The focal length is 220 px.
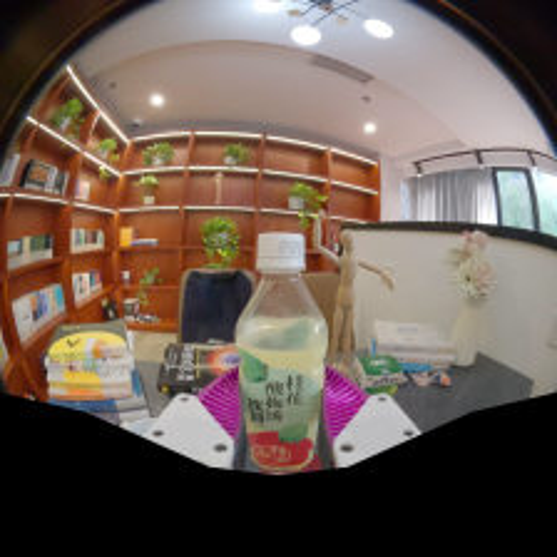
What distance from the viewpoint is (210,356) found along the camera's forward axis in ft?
1.376

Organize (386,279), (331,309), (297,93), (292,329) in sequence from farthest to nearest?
(297,93)
(331,309)
(386,279)
(292,329)

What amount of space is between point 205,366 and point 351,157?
112.16 inches

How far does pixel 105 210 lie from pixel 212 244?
1.241 meters

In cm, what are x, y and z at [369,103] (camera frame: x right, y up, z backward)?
(83.5, 162.8, -137.9)

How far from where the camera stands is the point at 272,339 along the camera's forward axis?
0.099m

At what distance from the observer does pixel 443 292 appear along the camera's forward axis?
663 millimetres

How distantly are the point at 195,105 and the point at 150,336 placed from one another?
2.467 metres

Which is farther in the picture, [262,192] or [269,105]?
[262,192]

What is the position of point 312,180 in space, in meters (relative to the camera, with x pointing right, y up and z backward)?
(0.372, 1.124, -2.327)

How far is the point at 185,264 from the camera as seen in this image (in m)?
2.244

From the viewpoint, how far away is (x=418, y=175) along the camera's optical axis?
229.6 centimetres

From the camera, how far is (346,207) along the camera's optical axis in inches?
102.98

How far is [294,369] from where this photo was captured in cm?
9.8

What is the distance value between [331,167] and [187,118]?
6.096 ft

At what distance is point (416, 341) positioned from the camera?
44.6 cm

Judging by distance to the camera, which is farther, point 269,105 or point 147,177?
point 147,177

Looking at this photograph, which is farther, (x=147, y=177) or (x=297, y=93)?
(x=147, y=177)

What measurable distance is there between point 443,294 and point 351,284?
556 millimetres

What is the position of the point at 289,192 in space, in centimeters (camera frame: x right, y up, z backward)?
(10.5, 91.4, -222.6)

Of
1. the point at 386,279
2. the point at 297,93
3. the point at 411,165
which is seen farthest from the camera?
the point at 411,165

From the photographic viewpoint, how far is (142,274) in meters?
2.149

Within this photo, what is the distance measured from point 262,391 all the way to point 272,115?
2.468 meters
